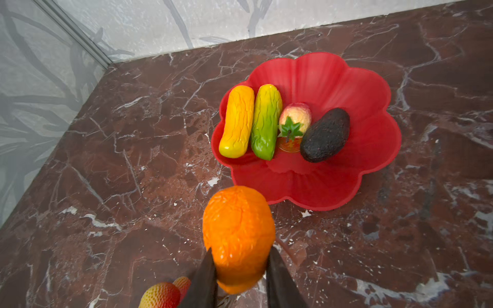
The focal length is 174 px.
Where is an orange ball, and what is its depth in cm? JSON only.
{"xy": [239, 231], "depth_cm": 8.2}
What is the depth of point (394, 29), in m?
0.329
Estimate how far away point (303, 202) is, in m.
0.207
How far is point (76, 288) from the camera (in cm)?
29.9
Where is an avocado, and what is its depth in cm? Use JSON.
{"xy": [325, 135], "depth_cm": 22.5}
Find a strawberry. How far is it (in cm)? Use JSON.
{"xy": [294, 114], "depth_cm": 25.4}
